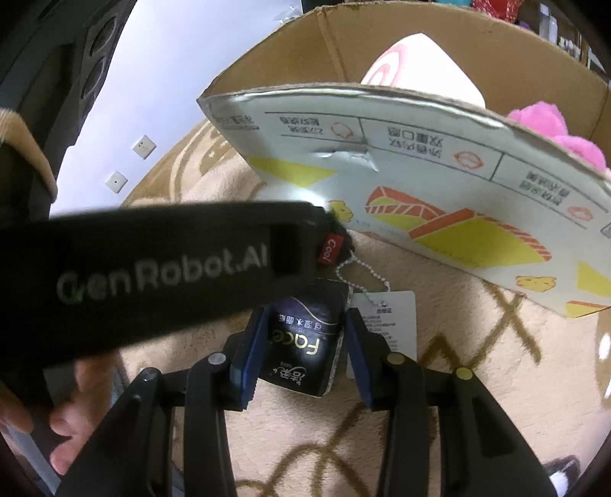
Along the camera's viewing axis, the box at [420, 183] is 71 mm out.
Compared with the point at [466, 207], the point at [148, 144] is farther from the lens by 715 mm.
Comparing how far the point at [252, 186] and the point at [430, 71] are from the camera, the nearer is the point at [430, 71].
In camera coordinates, the point at [315, 429] has a depth of 112 mm.
The distance from the camera to the point at [161, 369] is 156 mm.
Looking through the camera, the point at [282, 118] is about 70 mm away.
